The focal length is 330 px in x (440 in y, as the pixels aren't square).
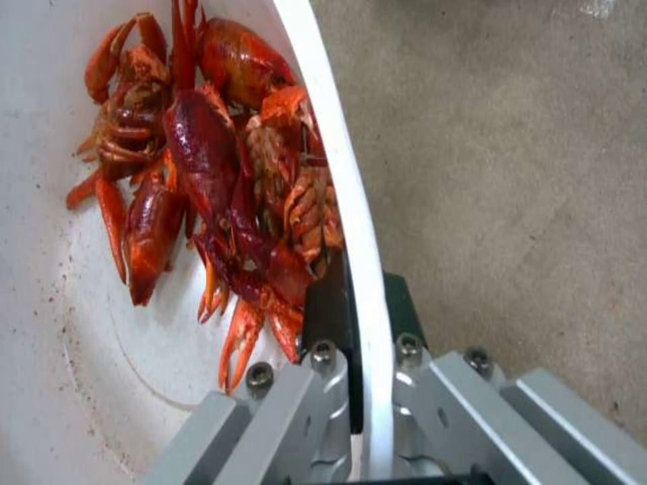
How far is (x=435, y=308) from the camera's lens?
27.95 inches

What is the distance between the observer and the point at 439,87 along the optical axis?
653 millimetres

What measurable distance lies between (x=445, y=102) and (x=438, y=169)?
0.327ft

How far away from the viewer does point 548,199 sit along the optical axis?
616mm

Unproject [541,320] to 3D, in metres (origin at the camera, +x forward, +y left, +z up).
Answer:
(0.644, -0.429, -0.109)

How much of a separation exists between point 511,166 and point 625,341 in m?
0.323

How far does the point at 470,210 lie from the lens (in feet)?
2.173

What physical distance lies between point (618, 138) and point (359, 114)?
46.4 centimetres

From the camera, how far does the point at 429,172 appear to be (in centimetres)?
67.9

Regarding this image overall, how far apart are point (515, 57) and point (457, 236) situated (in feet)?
0.885

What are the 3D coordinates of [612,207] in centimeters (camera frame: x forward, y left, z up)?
(58.9, -52.2, 5.4)

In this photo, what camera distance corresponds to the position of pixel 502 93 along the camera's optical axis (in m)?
0.619

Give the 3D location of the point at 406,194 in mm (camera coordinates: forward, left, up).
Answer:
(700, -176, 82)

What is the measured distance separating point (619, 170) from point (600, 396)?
324 millimetres

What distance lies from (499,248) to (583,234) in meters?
0.142

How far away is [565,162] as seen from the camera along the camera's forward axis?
601 millimetres

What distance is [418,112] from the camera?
2.199ft

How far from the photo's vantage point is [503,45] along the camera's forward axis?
1.997ft
